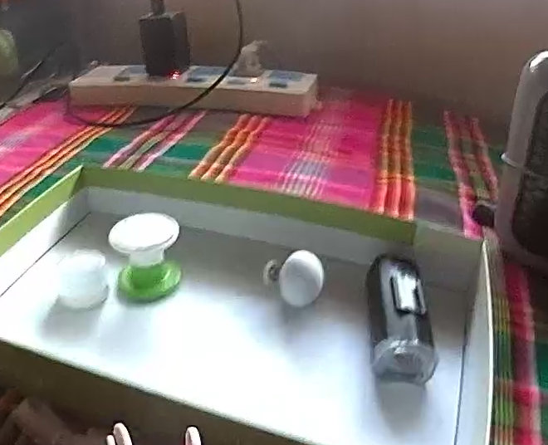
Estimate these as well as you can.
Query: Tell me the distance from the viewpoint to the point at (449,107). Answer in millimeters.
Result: 554
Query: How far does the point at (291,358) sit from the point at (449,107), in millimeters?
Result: 434
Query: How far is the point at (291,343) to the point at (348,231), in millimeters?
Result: 73
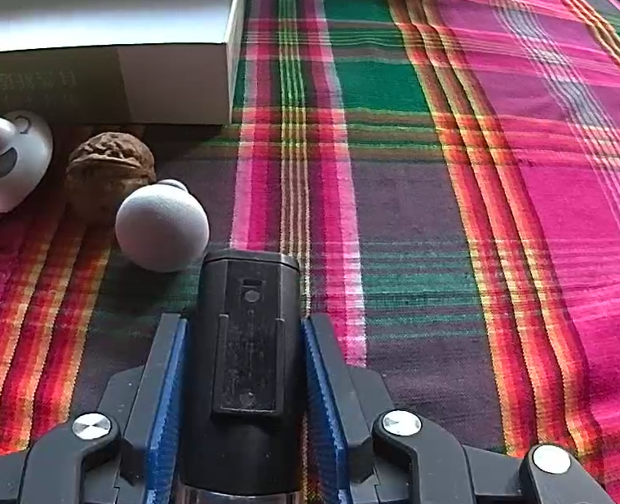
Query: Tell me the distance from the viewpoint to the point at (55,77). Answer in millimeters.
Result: 151
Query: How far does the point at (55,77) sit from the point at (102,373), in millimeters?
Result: 104
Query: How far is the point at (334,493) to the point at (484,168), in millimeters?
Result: 137
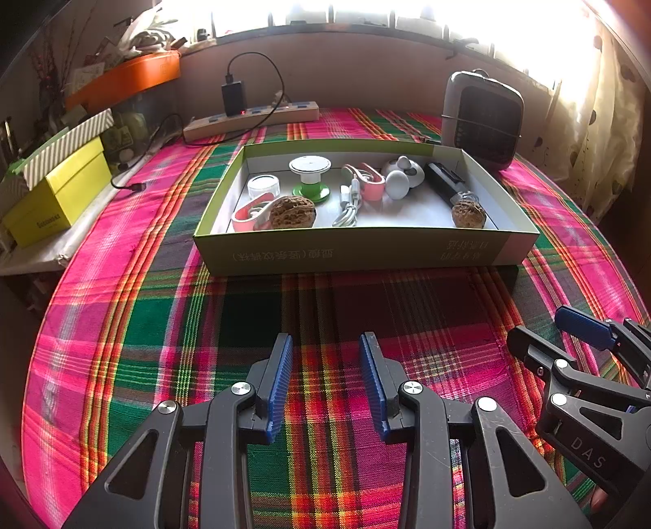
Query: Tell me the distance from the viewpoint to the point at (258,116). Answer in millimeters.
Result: 363
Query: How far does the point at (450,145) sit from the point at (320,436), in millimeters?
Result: 345
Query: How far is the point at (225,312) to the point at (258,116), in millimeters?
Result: 378
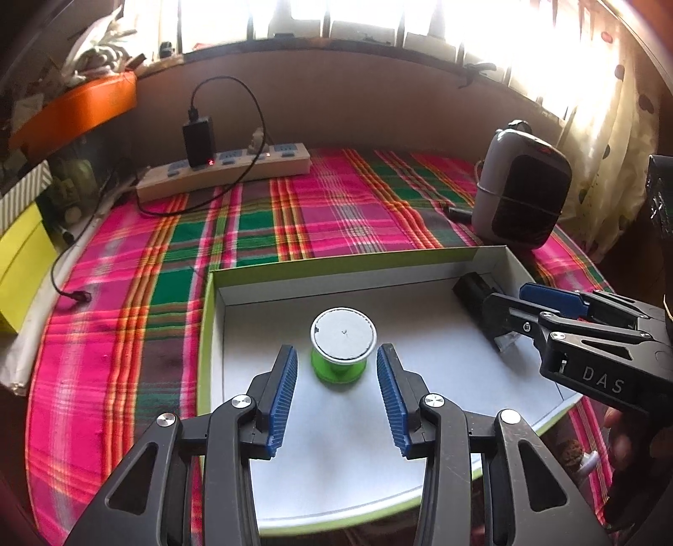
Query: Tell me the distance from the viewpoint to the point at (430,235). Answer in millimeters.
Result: 254
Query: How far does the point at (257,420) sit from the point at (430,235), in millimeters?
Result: 239
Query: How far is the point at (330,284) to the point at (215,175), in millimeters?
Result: 238
